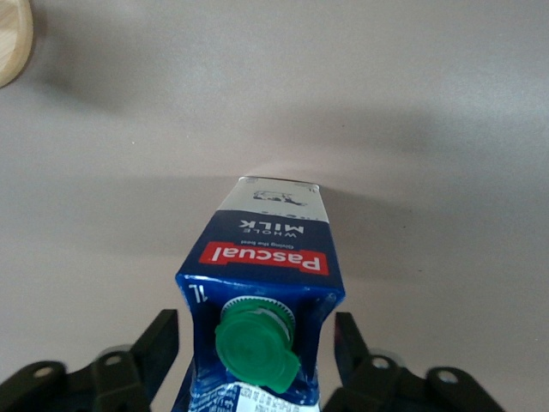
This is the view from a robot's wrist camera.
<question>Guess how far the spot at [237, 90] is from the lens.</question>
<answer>29.0 cm</answer>
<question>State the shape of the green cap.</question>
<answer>The green cap is round.</answer>
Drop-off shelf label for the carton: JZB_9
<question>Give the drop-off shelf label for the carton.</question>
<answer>JZB_9</answer>
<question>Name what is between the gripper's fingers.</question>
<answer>A milk carton</answer>
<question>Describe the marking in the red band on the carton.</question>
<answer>The red band has the word "Pascual" in white letters, which appears upside down.</answer>
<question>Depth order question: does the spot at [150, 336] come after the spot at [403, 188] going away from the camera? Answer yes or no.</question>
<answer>no</answer>
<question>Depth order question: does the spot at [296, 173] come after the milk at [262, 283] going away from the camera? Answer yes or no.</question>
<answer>yes</answer>
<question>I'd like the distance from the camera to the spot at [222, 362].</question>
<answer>13.9 cm</answer>
